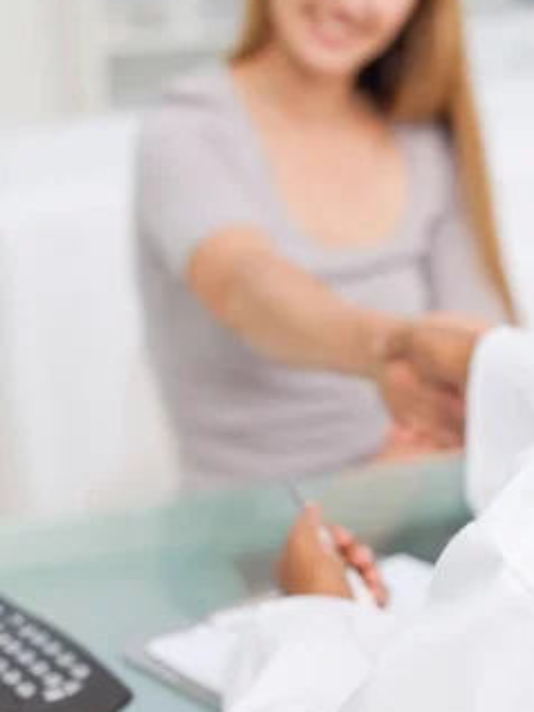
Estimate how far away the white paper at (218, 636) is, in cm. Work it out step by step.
Opposite edges: (163, 681), (432, 569)
Real span ≈ 18.0 cm
Span in the image = √((432 − 163)² + (681 − 569)²) = 291 px
Focal length ≈ 1730 px
Depth = focal length × real span / span in the image = 1730 × 18.0 / 291 = 107.0 cm
